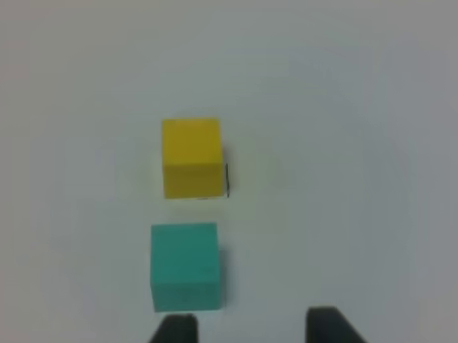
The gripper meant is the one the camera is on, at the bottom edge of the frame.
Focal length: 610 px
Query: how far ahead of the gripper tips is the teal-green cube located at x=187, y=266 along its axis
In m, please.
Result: Around 0.212 metres forward.
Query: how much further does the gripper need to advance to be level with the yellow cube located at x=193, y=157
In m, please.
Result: I'd say 0.281 metres.
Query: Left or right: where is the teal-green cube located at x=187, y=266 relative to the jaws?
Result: Left, I think.
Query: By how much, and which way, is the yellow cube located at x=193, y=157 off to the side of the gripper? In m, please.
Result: Probably 0.016 metres left.
